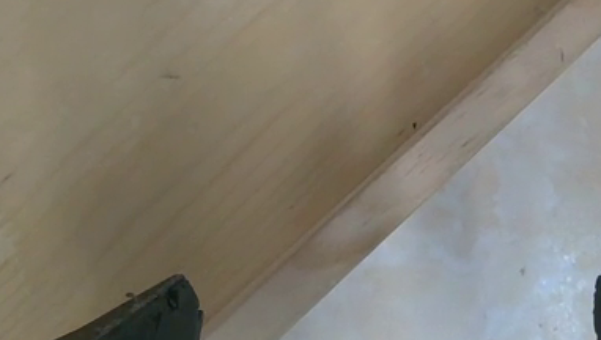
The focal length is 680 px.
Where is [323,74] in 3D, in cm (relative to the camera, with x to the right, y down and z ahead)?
(1.0, -3.6, 26.0)

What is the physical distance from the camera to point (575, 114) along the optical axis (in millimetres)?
265

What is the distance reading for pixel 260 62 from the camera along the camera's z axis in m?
0.260

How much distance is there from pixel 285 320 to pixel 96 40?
12.6 cm

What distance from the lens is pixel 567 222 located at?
26.1 centimetres

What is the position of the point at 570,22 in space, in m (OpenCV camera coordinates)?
(0.088, -0.048, 0.214)

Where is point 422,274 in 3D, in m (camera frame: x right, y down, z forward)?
(0.048, 0.041, 0.259)

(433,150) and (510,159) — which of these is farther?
(510,159)

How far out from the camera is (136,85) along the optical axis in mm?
258

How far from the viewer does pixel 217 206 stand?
0.837ft

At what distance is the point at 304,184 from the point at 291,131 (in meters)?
0.020

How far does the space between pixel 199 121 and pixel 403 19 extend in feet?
0.283

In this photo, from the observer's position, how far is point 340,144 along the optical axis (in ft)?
0.844

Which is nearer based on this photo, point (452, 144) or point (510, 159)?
point (452, 144)

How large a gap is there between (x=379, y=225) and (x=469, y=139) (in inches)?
1.56

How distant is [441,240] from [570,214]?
0.178 feet

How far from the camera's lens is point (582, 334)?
10.14 inches

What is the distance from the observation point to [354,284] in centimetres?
25.8

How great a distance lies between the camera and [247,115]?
10.16 inches

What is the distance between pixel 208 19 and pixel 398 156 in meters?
0.095

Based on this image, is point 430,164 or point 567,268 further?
point 567,268
